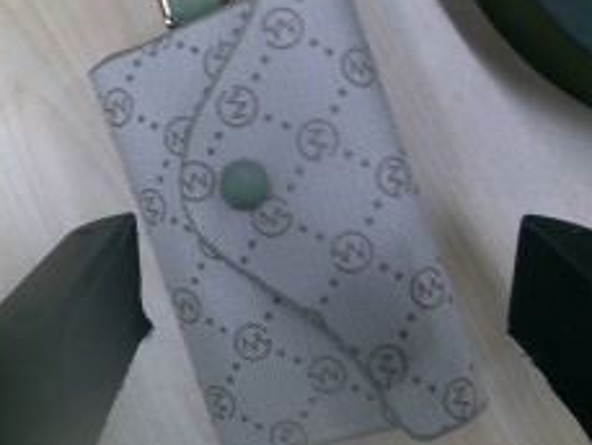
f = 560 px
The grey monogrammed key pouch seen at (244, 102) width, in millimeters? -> 60
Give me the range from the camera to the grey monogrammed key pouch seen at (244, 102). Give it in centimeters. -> 11.7
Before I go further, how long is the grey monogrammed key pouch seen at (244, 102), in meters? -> 0.099
